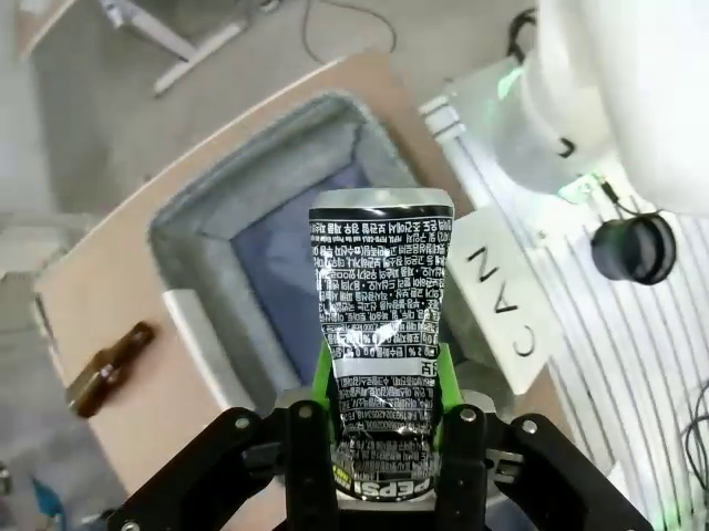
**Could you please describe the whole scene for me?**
A black gripper with green parts is holding a dented black drink can above a grey fabric bin on a light brown table. A brown bottle lies on the table to the left, and a white sign with handwritten letters stands by the bin. On the right there is a white ribbed surface with a black cylindrical object and some white equipment.

**From this vantage point, how far off is the black can near (380,276), in millimetres? Tell me briefly.**
Approximately 113 mm.

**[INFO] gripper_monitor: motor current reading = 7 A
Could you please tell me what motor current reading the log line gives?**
7 A

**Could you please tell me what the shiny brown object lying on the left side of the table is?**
It is a brown glass-like bottle.

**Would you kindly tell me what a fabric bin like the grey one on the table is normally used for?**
Holding or storing items

